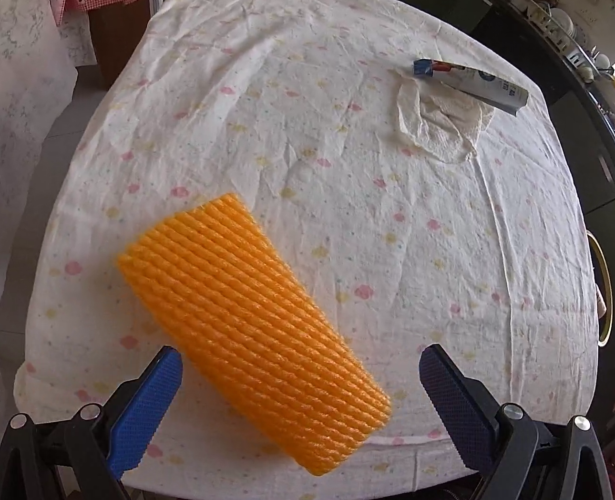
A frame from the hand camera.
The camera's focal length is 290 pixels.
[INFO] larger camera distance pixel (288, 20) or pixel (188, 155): pixel (288, 20)
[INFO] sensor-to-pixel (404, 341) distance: 0.16 m
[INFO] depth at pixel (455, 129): 0.23 m
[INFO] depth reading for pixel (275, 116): 0.19 m
